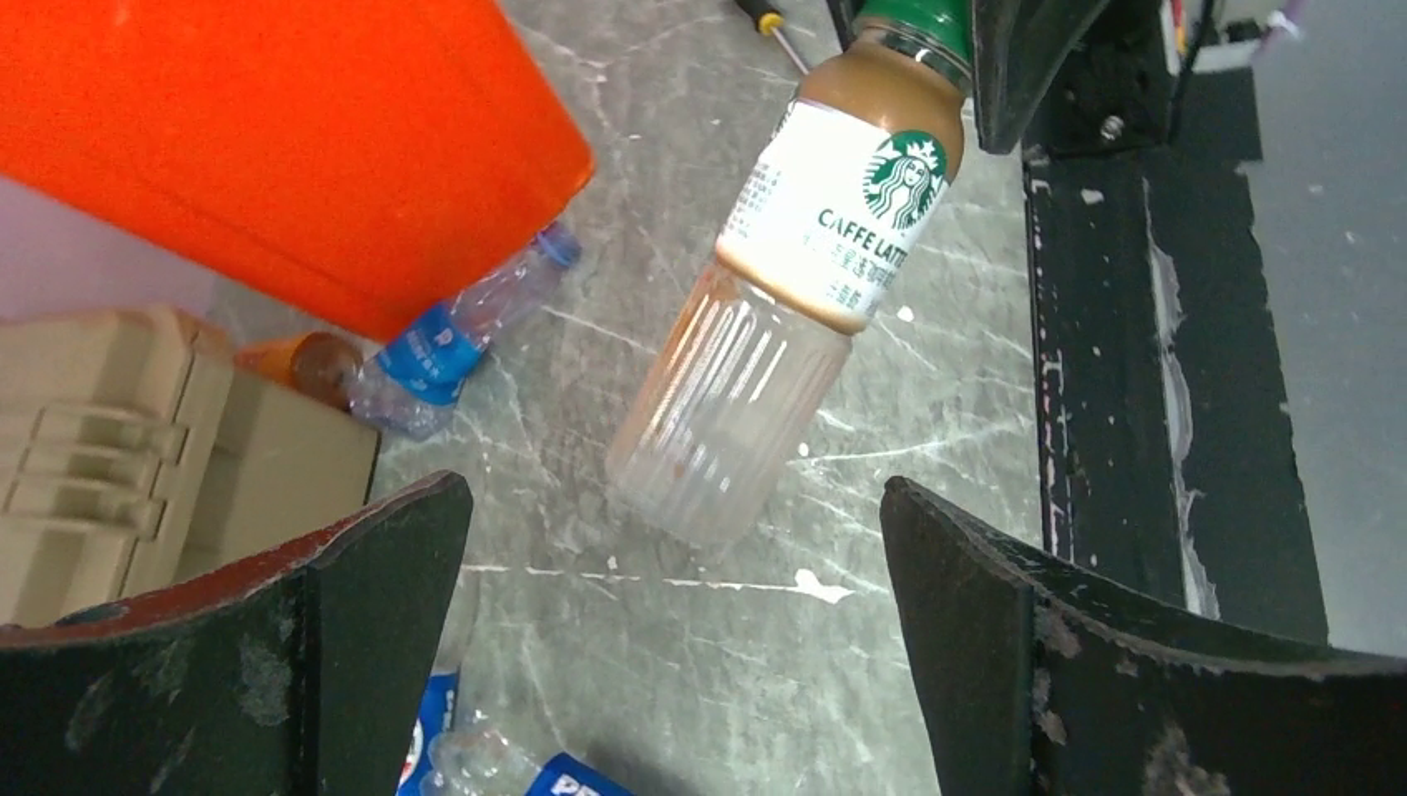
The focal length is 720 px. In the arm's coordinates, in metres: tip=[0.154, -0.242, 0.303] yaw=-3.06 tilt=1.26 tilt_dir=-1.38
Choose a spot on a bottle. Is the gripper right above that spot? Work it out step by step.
Bottle: at (861, 156)
Where the gripper would land: (856, 604)
Offset right in the picture ~ 0.043 m
Offset up in the picture ~ 0.087 m
Picture right, in the arm's axes = (cos(yaw), sin(yaw)) = (cos(-3.06), sin(-3.06)) = (-0.997, -0.082)
Picture up, in the arm's axes = (-sin(yaw), cos(yaw)) = (0.082, -0.997)
Move = offset right * picture right + offset up * picture up = 0.043 * (-0.997, -0.082) + 0.087 * (0.082, -0.997) = (-0.036, -0.090) m
Goal = tip + move = (0.154, -0.242) + (-0.036, -0.090) = (0.118, -0.332) m
Distance to move = sqrt((-0.036)**2 + (-0.090)**2) = 0.097 m
Lined up (within 0.02 m)? 0.097 >= 0.02, so no
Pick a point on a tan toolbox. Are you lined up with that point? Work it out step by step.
Tan toolbox: at (173, 463)
Where the gripper would land: (856, 604)
Offset right in the picture ~ -0.324 m
Offset up in the picture ~ 0.062 m
Picture right, in the arm's axes = (cos(yaw), sin(yaw)) = (cos(-3.06), sin(-3.06)) = (-0.997, -0.082)
Picture up, in the arm's axes = (-sin(yaw), cos(yaw)) = (0.082, -0.997)
Move = offset right * picture right + offset up * picture up = -0.324 * (-0.997, -0.082) + 0.062 * (0.082, -0.997) = (0.328, -0.035) m
Goal = tip + move = (0.154, -0.242) + (0.328, -0.035) = (0.482, -0.277) m
Distance to move = sqrt(0.328**2 + (-0.035)**2) = 0.330 m
Lined up (within 0.02 m)? 0.330 >= 0.02, so no
